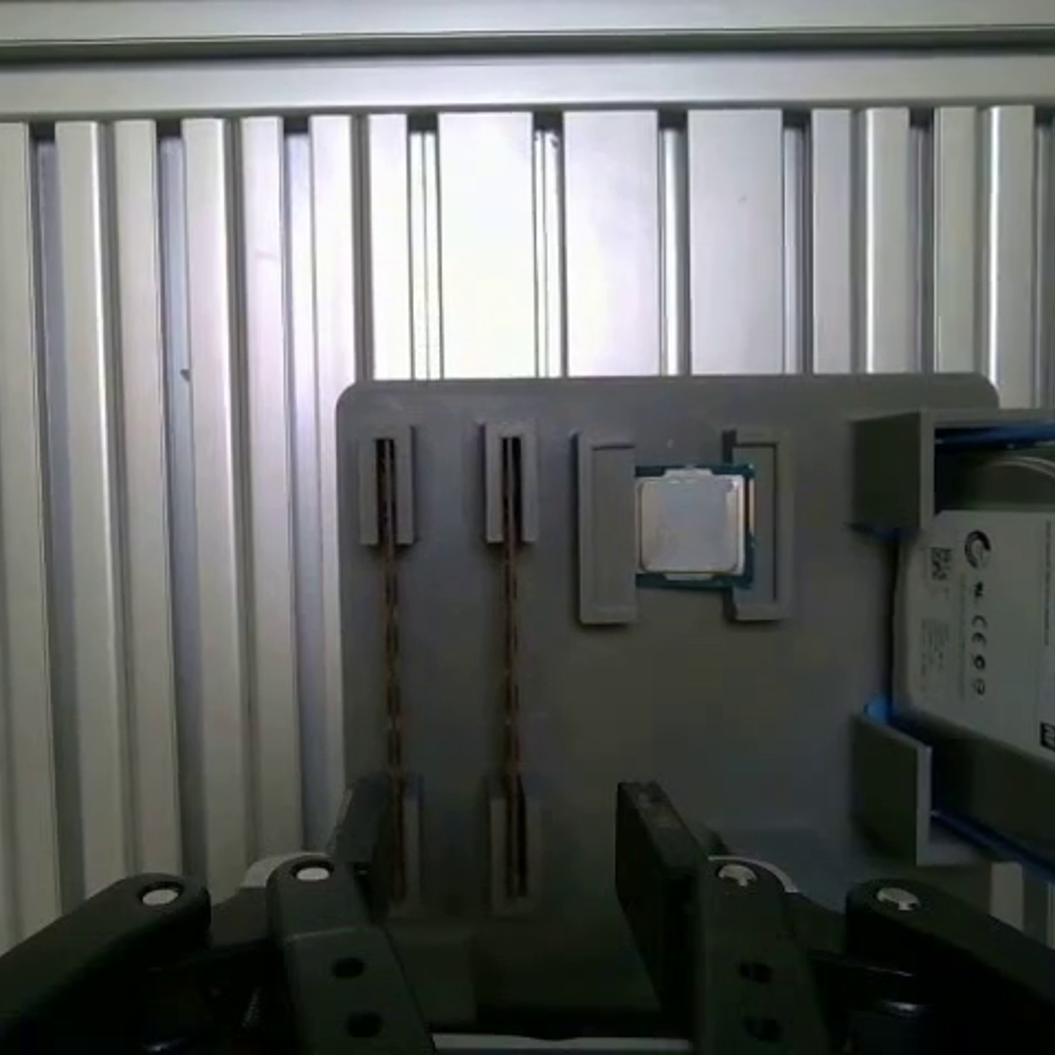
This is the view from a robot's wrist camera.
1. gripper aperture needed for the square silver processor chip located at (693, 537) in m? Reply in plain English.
The width of the square silver processor chip located at (693, 537) is 0.031 metres.
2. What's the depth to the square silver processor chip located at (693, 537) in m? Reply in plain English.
From the viewpoint of this photo, the square silver processor chip located at (693, 537) is 0.260 metres away.
